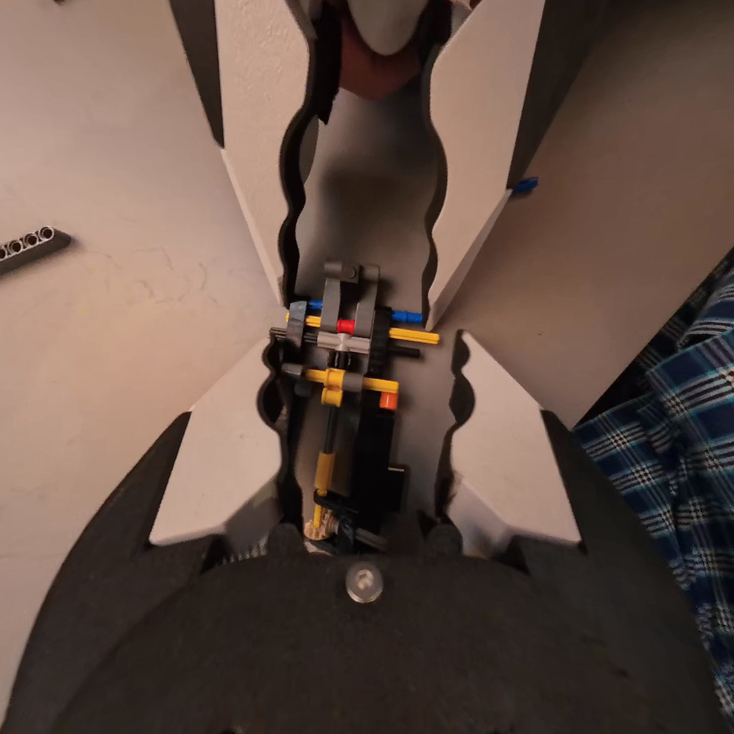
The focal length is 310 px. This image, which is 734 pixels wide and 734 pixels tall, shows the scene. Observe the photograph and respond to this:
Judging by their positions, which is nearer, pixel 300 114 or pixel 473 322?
pixel 300 114

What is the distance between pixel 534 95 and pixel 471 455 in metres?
0.094

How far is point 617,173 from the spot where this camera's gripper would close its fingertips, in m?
0.147

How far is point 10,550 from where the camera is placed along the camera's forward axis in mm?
151

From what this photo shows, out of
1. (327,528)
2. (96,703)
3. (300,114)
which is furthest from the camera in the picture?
(327,528)

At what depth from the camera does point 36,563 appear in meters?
0.151

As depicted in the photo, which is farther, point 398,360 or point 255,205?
point 398,360

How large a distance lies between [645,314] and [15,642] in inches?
13.64

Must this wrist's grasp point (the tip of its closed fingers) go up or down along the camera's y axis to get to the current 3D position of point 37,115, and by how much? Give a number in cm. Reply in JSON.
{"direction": "up", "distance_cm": 11.2}

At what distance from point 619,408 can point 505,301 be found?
9.7 cm

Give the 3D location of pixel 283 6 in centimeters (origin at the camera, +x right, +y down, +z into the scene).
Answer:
(-2.0, -8.9, 7.6)

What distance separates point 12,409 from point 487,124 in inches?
9.34

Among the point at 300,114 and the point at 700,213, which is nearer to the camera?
the point at 300,114

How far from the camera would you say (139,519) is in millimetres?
62

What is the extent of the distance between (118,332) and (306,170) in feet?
0.397

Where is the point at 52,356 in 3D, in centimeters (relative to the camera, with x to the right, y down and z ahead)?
(-15.7, -0.5, 15.3)

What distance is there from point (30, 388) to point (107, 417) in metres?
0.042

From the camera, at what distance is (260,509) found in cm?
6.7

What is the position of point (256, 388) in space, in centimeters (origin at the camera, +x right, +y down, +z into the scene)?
(-3.5, 0.7, 9.7)

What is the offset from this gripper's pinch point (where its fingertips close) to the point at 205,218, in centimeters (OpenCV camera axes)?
(-8.1, -5.9, 0.3)

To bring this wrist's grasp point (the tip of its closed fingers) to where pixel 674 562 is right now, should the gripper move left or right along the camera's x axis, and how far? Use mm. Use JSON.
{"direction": "right", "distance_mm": 142}

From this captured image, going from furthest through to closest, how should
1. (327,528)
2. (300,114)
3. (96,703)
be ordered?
1. (327,528)
2. (300,114)
3. (96,703)

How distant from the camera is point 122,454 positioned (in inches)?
5.99

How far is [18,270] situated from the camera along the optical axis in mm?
154

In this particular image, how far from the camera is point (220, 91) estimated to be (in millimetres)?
89

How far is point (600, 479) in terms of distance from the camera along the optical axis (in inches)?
2.73

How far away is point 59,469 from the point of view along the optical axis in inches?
5.99
